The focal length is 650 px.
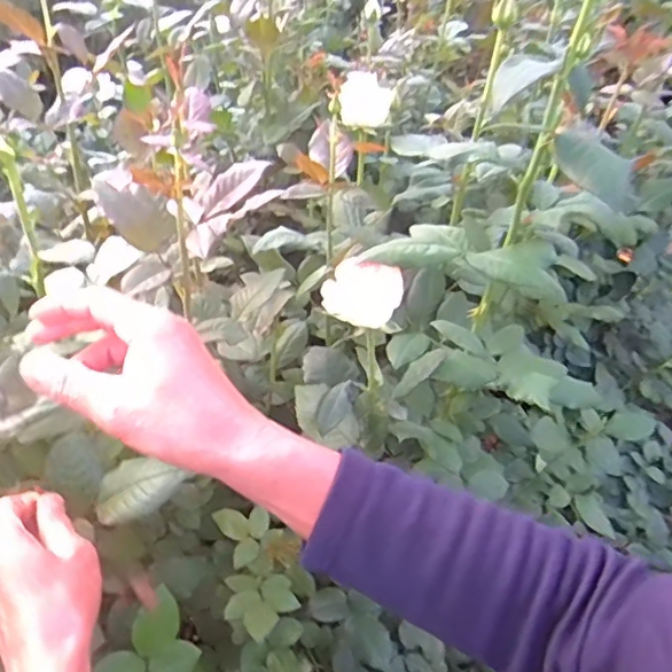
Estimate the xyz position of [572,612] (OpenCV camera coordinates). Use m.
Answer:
(0.131, 0.154, 0.359)

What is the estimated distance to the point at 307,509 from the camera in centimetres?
35.8

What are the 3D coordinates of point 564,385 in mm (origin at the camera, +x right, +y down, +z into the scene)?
(230, 50, 651)

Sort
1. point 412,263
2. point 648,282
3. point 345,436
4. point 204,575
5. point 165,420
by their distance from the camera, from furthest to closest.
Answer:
point 648,282 → point 204,575 → point 345,436 → point 412,263 → point 165,420

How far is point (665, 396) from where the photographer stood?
1.23 m

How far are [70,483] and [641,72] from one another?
690 millimetres

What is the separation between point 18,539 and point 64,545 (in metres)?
0.03

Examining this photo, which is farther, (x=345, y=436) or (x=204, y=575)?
(x=204, y=575)

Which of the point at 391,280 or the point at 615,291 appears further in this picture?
the point at 615,291

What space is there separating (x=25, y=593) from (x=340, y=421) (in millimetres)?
269

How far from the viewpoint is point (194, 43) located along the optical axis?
108.0 centimetres

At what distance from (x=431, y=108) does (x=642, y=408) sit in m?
0.69

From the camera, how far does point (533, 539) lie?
0.38 metres

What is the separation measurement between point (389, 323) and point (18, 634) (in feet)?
1.04

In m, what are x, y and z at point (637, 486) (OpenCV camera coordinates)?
(0.523, 0.262, 1.123)

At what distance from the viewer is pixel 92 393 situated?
345 mm

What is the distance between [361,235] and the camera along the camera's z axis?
0.66 meters

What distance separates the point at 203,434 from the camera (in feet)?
1.12

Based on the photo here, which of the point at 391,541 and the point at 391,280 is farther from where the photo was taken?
the point at 391,280

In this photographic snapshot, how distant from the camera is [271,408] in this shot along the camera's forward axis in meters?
0.81

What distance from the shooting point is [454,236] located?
550 mm

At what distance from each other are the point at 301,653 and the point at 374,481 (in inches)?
22.19

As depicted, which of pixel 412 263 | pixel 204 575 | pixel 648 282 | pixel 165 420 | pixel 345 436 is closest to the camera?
pixel 165 420
